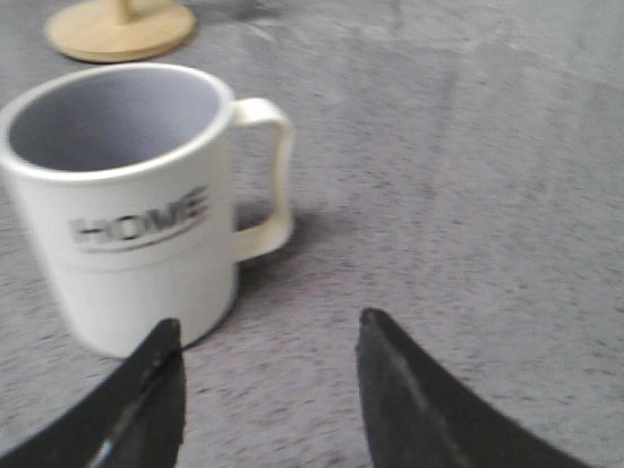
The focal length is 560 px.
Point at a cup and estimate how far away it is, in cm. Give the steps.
Pixel: (110, 155)
Edges: (34, 250), (292, 135)
Size in pixels = √((292 - 34)² + (250 - 135)²) = 282 px
Physical size ≈ 11.1 cm
Depth = focal length · physical size / size in pixels = 560 · 11.1 / 282 = 22.0 cm
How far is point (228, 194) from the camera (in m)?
0.21
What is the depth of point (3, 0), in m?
0.61
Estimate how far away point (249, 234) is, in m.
0.27
